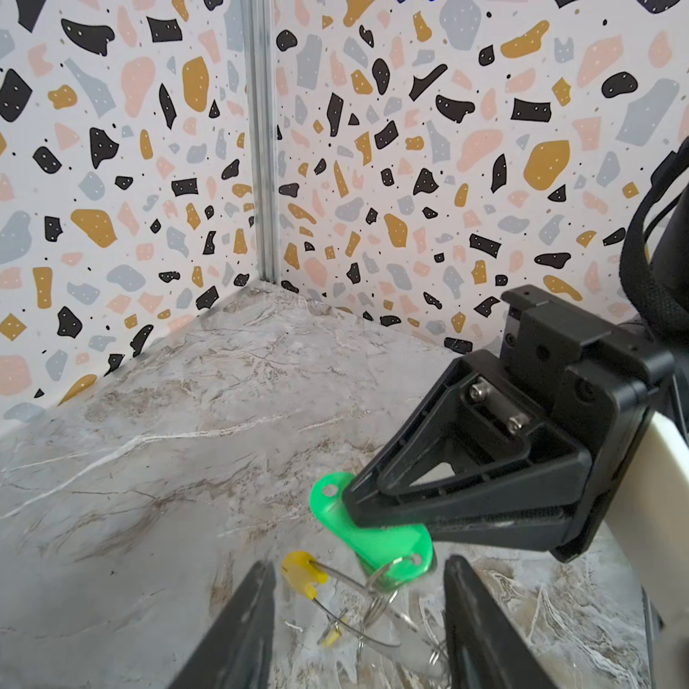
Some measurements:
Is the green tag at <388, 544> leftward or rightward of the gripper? Right
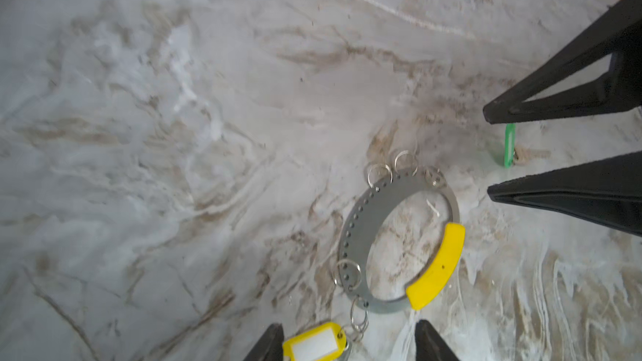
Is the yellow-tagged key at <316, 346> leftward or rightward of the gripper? Left
